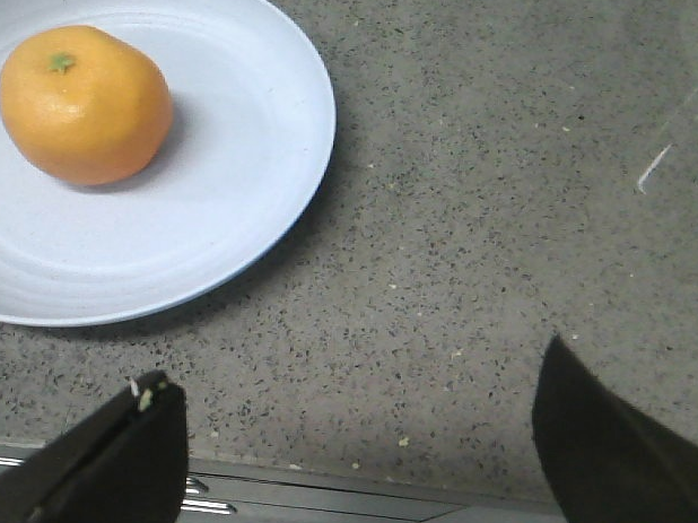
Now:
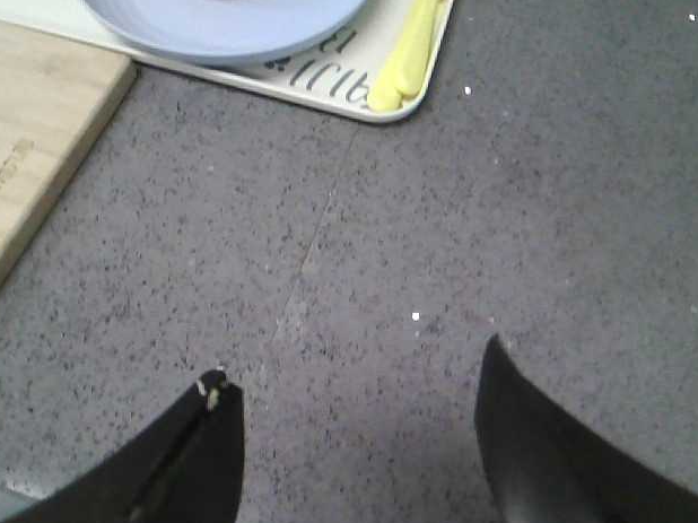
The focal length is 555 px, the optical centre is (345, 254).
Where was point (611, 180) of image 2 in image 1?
[473, 29]
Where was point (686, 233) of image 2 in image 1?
[550, 65]
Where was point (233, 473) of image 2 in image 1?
on the gripper
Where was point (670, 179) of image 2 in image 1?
[528, 21]
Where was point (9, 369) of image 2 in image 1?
out of view
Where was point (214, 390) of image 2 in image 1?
on the gripper
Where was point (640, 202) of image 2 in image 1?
[503, 44]
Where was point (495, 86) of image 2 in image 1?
out of view
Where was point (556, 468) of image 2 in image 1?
on the gripper
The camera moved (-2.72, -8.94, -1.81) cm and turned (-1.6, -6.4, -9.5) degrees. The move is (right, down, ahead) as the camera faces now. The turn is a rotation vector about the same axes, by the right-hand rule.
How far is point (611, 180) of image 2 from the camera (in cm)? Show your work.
Same point in image 1: (473, 29)
Lens distortion: small
With the camera's turn undone = (473, 29) rotated by (1.6, 6.4, 9.5) degrees = (581, 33)
Shift in y = 33 - 180 = -147 px
Pixels from centre = 33 - 254 = -221 px
Depth = (focal length * move down - pixels from centre * move ahead) / shift = (555 * (-8.94) - (-221) * (-1.81)) / (-147) = (-4961.7 - 400.01) / (-147) = -5361.71 / (-147) = 36.5 cm
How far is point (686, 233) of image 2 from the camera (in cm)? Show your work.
Same point in image 1: (550, 65)
Lens distortion: small
With the camera's turn undone = (550, 65) rotated by (1.6, 6.4, 9.5) degrees = (658, 81)
Shift in y = 81 - 233 = -152 px
Pixels from centre = 81 - 254 = -173 px
Depth = (focal length * move down - pixels from centre * move ahead) / shift = (555 * (-8.94) - (-173) * (-1.81)) / (-152) = (-4961.7 - 313.13) / (-152) = -5274.83 / (-152) = 34.7 cm
